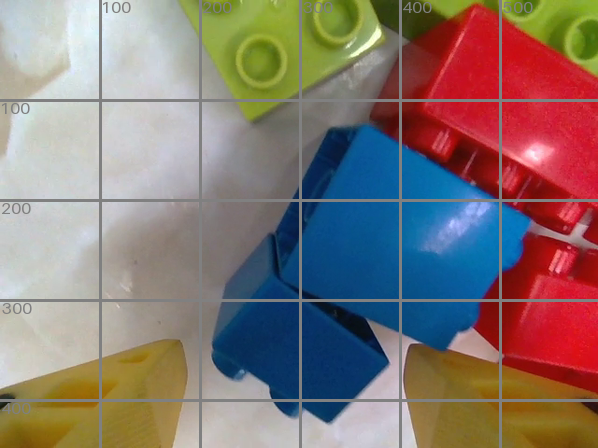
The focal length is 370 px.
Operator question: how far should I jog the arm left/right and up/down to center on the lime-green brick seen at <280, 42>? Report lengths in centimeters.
Jog 0.3 cm left and 7.3 cm up.
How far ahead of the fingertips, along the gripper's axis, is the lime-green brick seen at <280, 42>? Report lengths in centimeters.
Looks like 0.8 cm.
